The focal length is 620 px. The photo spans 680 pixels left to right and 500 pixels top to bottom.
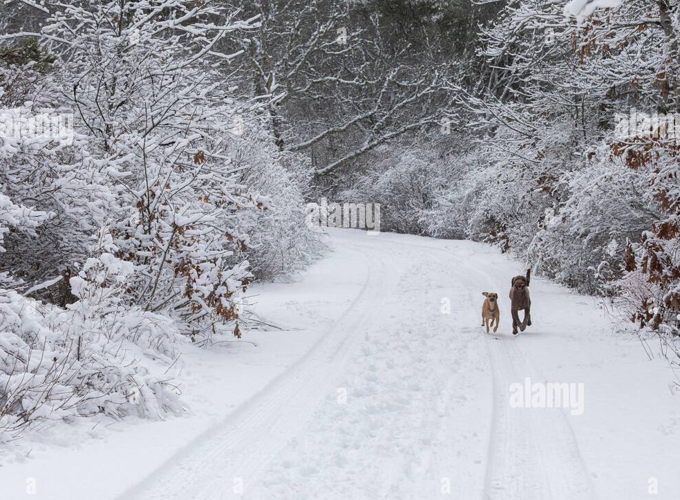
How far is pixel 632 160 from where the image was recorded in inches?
331

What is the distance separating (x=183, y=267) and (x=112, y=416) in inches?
121

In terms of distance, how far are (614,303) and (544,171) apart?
574 centimetres

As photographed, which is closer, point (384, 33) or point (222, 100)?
point (222, 100)

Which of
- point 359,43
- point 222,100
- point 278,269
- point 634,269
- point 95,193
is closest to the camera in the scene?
point 95,193

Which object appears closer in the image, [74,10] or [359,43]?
[74,10]

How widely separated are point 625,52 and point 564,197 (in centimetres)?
608

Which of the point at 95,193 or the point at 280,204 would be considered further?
the point at 280,204

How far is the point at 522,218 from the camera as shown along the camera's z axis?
776 inches

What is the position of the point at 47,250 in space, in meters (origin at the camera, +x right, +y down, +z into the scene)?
(-3.76, 0.00, 8.03)

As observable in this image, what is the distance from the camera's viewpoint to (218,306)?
817cm

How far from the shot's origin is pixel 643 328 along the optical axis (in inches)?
372

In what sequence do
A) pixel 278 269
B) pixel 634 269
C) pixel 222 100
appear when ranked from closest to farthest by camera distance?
pixel 634 269 → pixel 222 100 → pixel 278 269

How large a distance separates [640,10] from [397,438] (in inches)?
321

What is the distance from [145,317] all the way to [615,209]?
7802mm

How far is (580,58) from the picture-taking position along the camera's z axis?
9.10 metres

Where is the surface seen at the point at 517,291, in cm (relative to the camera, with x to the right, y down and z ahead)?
(273, 64, 957)

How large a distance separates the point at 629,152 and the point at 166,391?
6.69m

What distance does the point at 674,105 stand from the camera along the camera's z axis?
31.6ft

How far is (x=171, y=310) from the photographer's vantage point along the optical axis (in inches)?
332

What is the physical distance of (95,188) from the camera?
7.70m

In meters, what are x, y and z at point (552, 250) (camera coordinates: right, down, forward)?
(5.06, 0.00, 14.81)

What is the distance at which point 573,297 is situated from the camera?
13.8 meters
